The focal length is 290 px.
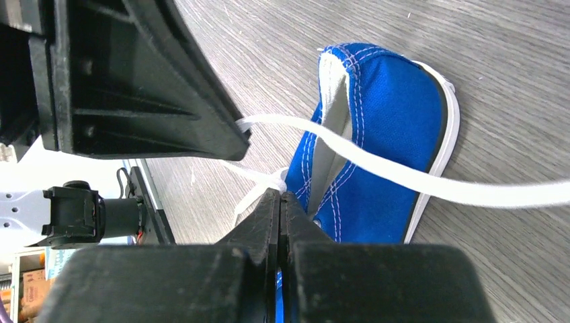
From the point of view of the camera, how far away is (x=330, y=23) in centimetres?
22.6

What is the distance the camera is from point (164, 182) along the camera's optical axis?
1.474 feet

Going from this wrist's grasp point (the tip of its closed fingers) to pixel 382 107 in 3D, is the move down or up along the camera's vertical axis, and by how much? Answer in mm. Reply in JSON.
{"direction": "up", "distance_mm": 42}

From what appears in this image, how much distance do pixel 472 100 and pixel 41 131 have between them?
197 millimetres

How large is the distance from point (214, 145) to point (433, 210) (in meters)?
0.127

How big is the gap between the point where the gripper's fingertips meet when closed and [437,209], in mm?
90

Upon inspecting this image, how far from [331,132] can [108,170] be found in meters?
0.686

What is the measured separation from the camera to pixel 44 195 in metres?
0.376

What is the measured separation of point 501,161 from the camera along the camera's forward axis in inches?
5.61

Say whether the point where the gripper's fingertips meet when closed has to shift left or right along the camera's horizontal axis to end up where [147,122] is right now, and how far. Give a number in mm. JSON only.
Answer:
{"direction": "left", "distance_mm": 60}

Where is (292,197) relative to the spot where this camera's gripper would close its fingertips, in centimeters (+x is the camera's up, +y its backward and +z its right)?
(0.1, 2.0, 0.5)

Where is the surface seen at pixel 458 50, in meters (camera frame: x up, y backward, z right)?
(0.062, -0.159, 0.095)

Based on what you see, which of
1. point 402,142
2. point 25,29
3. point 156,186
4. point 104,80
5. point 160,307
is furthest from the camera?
point 156,186

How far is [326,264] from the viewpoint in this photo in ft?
0.108

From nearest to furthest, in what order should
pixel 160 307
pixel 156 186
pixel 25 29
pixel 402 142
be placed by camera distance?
1. pixel 160 307
2. pixel 25 29
3. pixel 402 142
4. pixel 156 186

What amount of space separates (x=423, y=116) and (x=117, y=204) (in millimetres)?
468

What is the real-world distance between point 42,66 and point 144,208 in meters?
0.423

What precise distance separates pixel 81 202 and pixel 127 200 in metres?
0.070

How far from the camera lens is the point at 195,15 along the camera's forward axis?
0.398m

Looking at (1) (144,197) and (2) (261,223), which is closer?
(2) (261,223)

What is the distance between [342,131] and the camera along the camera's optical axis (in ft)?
0.484

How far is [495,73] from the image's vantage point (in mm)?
146

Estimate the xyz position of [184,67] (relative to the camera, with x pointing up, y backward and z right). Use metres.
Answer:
(0.037, -0.114, -0.040)

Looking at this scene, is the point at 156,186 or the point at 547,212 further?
the point at 156,186

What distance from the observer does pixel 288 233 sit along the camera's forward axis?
0.289 ft

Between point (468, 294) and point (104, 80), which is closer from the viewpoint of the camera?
point (468, 294)

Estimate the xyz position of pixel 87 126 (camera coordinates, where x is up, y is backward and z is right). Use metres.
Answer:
(0.015, -0.118, -0.082)
